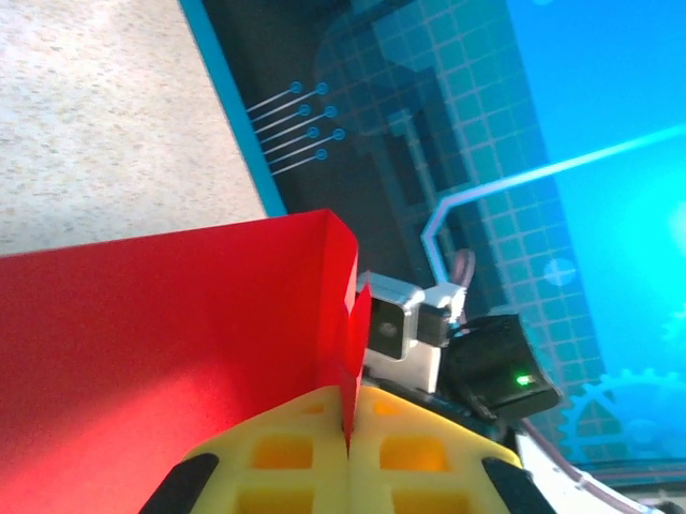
Operator: Depth reading at the surface at x=69, y=118?
Robot: The distance from the camera to the surface at x=69, y=118 is 14.7 inches.
Operator: Please estimate how far the surface at x=457, y=230 lies from the surface at x=359, y=123.
Robot: The distance from the surface at x=457, y=230 to the surface at x=359, y=123 is 8.9 inches.
Operator: Is the surface at x=555, y=38 at a shallower depth than the surface at x=370, y=238? (Y/N)
Robot: Y
Operator: Camera-wise, the surface at x=457, y=230 or the surface at x=173, y=186, which is closer?
Robot: Looking at the surface at x=457, y=230 and the surface at x=173, y=186, what sits nearer the lens is the surface at x=173, y=186.
Operator: distance camera the surface at x=194, y=460
Robot: From the lens, the surface at x=194, y=460 is about 2.4 inches away.
Operator: Depth estimate for the surface at x=359, y=123, please.
Robot: The surface at x=359, y=123 has a depth from the camera of 25.6 inches.
